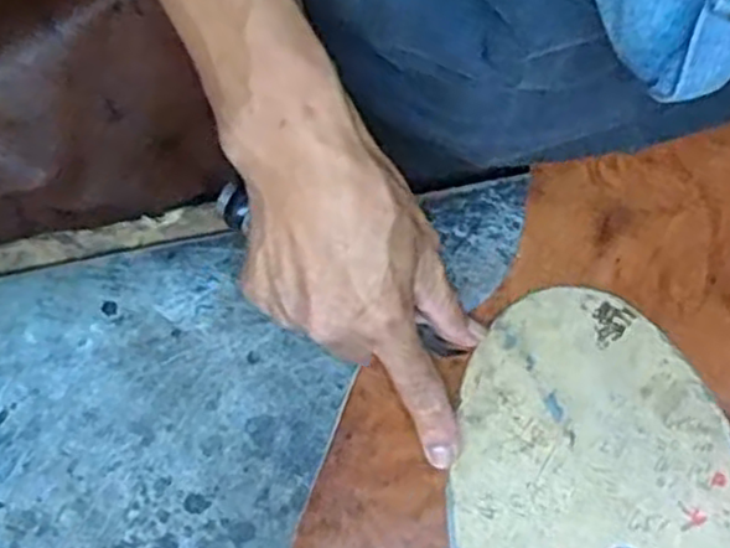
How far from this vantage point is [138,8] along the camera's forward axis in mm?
1388

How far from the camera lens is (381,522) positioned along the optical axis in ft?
1.328

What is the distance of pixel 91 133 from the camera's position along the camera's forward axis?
1.435 meters

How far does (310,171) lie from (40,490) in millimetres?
207

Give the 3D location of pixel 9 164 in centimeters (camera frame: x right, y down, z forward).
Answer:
(-57.3, -17.2, 143.6)

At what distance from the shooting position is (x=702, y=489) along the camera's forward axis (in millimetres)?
400

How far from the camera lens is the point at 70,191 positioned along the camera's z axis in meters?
1.448

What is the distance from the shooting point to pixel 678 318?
430mm

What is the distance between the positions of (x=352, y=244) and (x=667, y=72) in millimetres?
143

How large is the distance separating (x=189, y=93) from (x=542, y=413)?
1113 mm

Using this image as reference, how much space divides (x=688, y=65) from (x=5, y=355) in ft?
1.120

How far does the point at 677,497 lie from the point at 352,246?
201mm

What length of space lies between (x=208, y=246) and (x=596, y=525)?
9.49 inches

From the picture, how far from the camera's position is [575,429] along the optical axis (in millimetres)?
412

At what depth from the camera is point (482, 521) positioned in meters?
0.401

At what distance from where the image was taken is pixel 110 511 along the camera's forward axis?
0.412m

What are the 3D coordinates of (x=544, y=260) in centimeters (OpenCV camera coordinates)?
(9.5, -0.6, 44.3)

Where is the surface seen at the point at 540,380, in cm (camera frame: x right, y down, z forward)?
(9.0, 5.4, 42.1)
